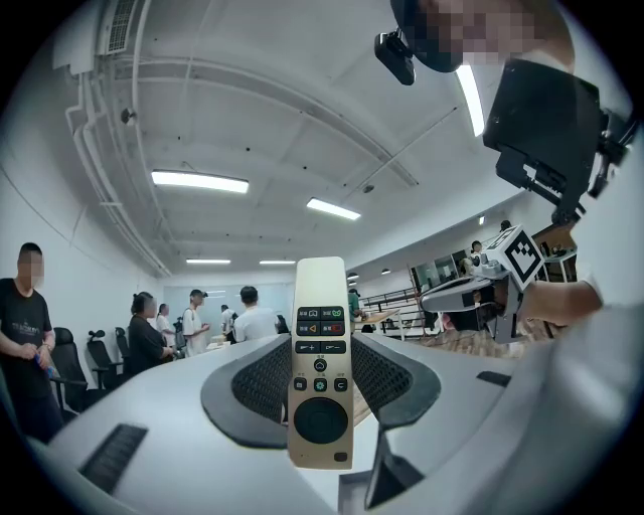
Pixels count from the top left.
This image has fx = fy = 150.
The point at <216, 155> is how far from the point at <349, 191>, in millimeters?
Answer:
2795 millimeters
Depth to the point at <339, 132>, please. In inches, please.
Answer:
68 inches
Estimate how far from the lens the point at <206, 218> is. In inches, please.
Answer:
129 inches
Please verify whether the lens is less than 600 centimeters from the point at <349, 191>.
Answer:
yes
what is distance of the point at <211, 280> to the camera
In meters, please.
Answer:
4.44 meters
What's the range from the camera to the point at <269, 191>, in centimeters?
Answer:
298 centimeters
